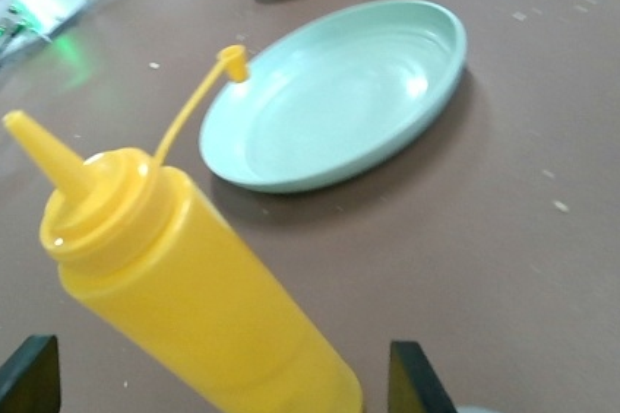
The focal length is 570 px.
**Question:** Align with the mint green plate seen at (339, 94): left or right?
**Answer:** Hmm, right.

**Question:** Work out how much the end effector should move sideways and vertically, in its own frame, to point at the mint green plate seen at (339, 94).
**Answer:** It's 67 millimetres right and 69 millimetres up in the gripper's frame.

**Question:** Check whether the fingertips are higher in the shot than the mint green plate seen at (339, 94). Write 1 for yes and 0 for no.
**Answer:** 0.

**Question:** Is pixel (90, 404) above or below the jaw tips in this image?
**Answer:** In the image, pixel (90, 404) is below the jaw tips.

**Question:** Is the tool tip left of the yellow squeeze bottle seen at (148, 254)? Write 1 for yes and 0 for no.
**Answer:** 0

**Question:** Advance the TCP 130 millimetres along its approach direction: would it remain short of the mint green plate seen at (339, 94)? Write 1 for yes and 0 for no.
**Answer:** 1

